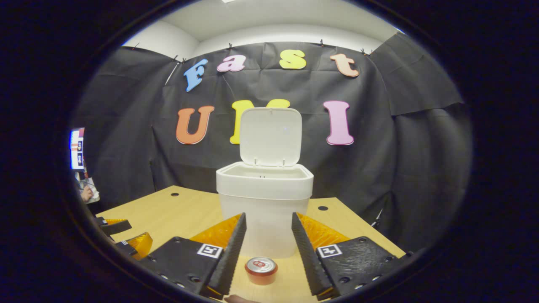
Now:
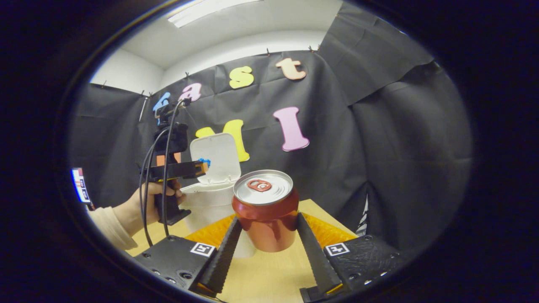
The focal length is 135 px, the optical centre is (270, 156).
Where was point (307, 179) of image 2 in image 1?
[340, 177]
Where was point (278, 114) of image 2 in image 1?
[328, 105]
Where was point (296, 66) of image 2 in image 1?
[350, 64]
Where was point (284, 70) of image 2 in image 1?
[337, 63]
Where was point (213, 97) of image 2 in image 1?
[259, 72]
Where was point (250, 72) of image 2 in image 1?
[302, 57]
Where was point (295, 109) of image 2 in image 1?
[346, 105]
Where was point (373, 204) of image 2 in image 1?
[386, 214]
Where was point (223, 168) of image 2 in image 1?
[279, 149]
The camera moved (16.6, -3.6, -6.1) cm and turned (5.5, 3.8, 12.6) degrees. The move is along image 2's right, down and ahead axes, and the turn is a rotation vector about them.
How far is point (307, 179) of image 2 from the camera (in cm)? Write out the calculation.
Same point in image 1: (340, 177)
Lens distortion: too large to triangulate
Estimated depth ≈ 77.8 cm
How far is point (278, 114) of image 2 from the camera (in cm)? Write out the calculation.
Same point in image 1: (328, 105)
Lens distortion: too large to triangulate
Estimated depth ≈ 78.5 cm
